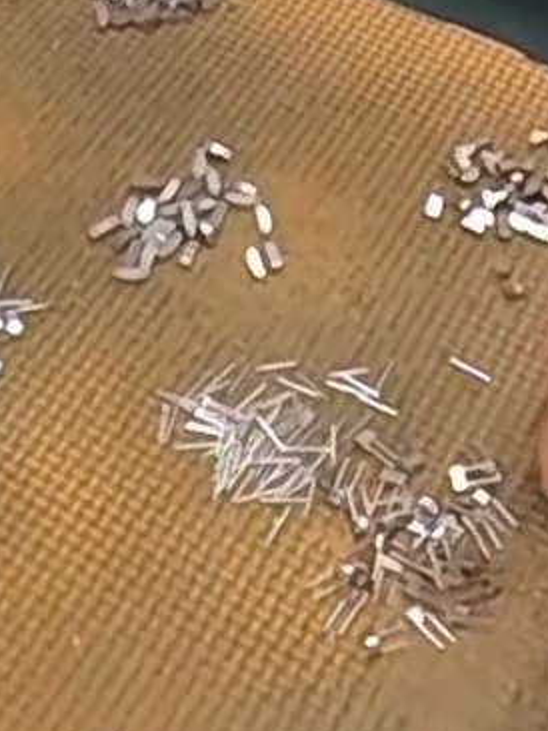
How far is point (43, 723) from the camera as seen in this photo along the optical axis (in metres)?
0.297

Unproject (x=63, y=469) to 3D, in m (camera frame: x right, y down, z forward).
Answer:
(-0.053, 0.026, 0.329)

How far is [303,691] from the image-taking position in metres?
0.303

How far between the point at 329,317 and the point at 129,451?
0.219 ft

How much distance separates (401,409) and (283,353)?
34mm

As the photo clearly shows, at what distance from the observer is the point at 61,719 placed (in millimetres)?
298

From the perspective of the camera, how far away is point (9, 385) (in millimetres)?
339

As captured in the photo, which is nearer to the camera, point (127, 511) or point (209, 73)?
point (127, 511)

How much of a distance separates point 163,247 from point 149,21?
8.7 centimetres

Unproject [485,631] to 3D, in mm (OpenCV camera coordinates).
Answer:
(49, 61, 312)

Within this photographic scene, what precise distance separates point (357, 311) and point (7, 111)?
4.83 inches

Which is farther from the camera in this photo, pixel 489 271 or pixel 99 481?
pixel 489 271

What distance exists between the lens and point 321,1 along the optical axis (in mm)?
419

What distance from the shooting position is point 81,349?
0.347 m

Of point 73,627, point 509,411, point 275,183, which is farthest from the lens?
point 275,183

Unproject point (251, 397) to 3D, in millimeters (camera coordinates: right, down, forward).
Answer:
(-6, 8, 342)

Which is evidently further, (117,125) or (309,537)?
(117,125)

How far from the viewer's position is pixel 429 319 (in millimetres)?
359

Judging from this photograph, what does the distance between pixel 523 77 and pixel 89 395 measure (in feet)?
0.563

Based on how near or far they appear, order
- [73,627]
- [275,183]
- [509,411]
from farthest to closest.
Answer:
1. [275,183]
2. [509,411]
3. [73,627]

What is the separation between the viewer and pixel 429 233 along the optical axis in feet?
1.225

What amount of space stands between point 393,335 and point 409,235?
0.113ft

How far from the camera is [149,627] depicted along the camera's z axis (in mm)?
309
